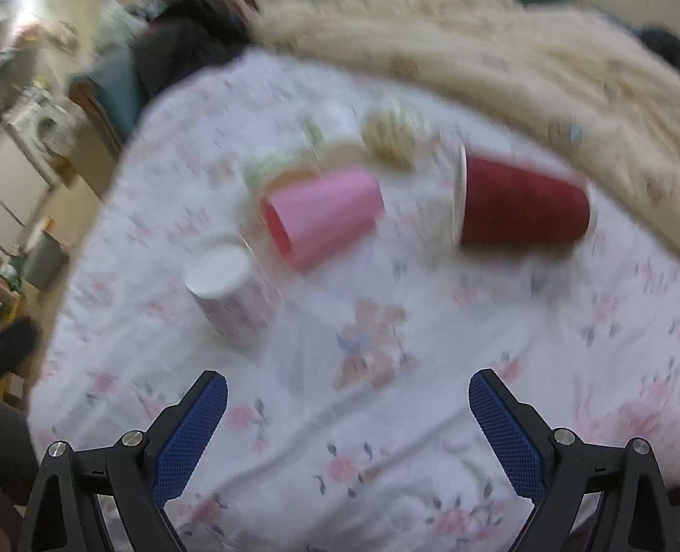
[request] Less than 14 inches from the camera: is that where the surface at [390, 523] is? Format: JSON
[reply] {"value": true}
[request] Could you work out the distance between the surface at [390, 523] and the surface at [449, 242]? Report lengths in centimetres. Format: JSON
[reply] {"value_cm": 23.6}
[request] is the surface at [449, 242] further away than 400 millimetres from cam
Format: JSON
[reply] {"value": false}
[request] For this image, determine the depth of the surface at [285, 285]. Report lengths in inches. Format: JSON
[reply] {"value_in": 10.6}
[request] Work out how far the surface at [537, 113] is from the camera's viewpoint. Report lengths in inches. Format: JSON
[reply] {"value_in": 11.9}
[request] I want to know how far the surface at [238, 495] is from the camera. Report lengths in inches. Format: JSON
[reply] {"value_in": 6.3}
